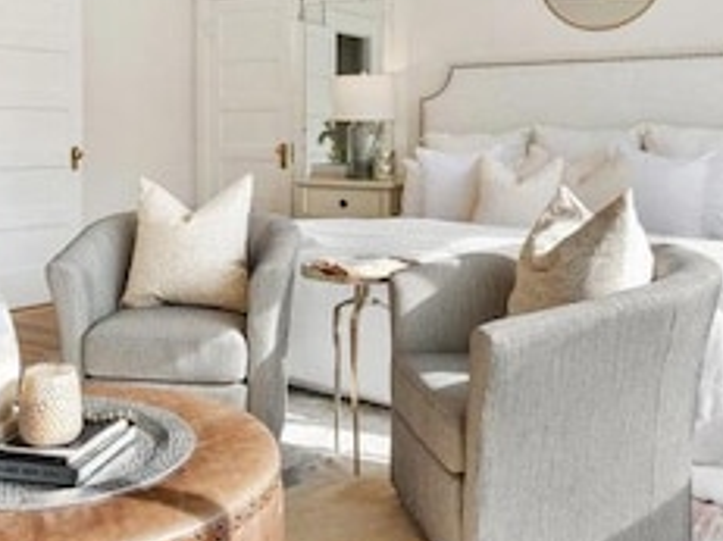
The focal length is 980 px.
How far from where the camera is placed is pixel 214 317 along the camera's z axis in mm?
3161

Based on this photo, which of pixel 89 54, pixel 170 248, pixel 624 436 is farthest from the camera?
pixel 89 54

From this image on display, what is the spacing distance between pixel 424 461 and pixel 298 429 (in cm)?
106

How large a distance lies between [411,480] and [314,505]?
13.3 inches

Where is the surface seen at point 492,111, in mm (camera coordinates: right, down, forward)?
(731, -918, 5645)

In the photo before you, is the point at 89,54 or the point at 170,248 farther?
the point at 89,54

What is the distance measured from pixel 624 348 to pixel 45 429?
121 centimetres

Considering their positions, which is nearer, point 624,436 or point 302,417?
point 624,436

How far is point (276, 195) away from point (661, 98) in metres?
2.59

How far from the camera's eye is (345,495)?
2865 millimetres

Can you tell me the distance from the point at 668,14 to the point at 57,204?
3.62 m

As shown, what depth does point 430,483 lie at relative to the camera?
2.43 meters

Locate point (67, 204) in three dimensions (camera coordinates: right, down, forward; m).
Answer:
(-1.82, -0.41, 5.90)

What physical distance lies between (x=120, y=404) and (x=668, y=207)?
3136 millimetres

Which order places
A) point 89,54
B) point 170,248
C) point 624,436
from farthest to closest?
point 89,54 → point 170,248 → point 624,436

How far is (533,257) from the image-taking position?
2582 millimetres

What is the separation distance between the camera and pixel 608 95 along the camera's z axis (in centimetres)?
530

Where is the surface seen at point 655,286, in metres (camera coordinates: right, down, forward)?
(0.64, 0.03, 2.25)

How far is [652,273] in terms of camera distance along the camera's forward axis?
251 centimetres

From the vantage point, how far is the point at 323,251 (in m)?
3.82

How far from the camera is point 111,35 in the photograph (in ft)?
20.3

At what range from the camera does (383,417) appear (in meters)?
3.67
